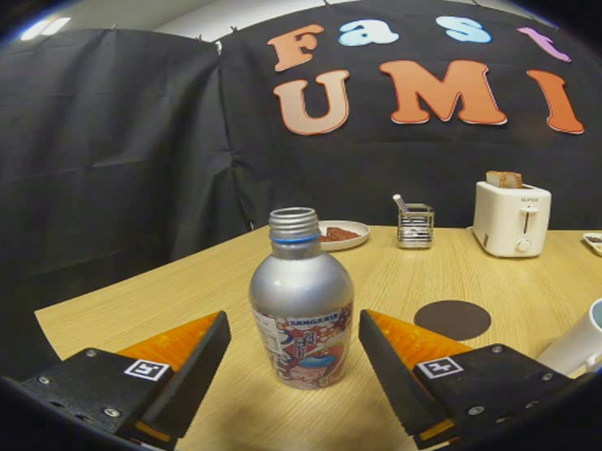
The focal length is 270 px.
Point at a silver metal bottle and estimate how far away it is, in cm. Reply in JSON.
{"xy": [301, 303], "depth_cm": 15.5}
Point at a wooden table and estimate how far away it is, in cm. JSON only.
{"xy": [247, 415], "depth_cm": 16.1}
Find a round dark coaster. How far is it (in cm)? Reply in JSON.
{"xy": [452, 320], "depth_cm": 27.2}
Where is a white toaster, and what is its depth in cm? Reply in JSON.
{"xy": [511, 217], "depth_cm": 38.4}
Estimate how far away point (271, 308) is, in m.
0.160
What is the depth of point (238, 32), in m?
1.174
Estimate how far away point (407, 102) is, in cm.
78.5
